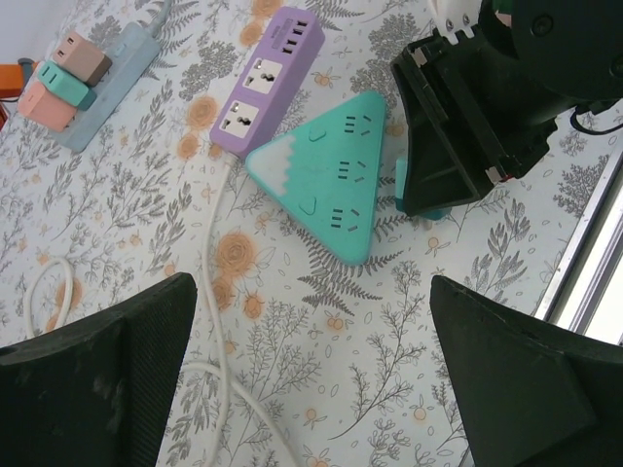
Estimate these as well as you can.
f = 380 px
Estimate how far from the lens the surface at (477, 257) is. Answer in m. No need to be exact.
Roughly 0.31m.
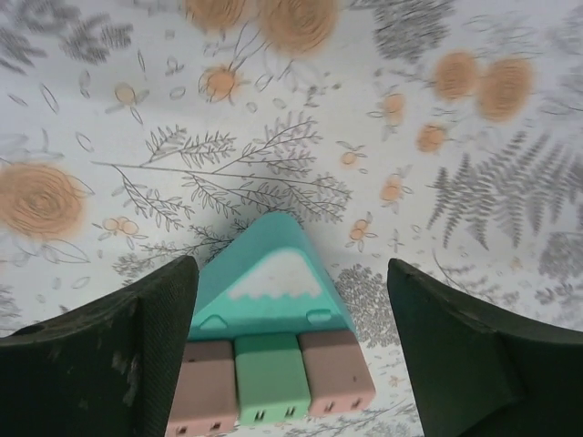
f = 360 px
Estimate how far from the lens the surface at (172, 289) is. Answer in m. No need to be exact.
Roughly 0.12m.
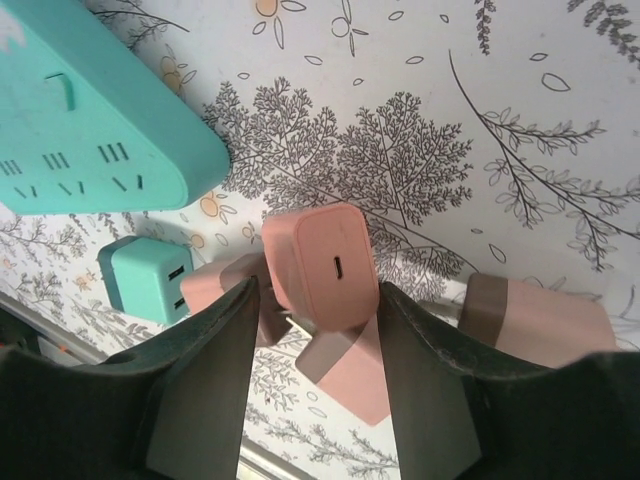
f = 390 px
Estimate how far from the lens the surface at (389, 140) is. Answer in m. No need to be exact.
Roughly 0.15m.
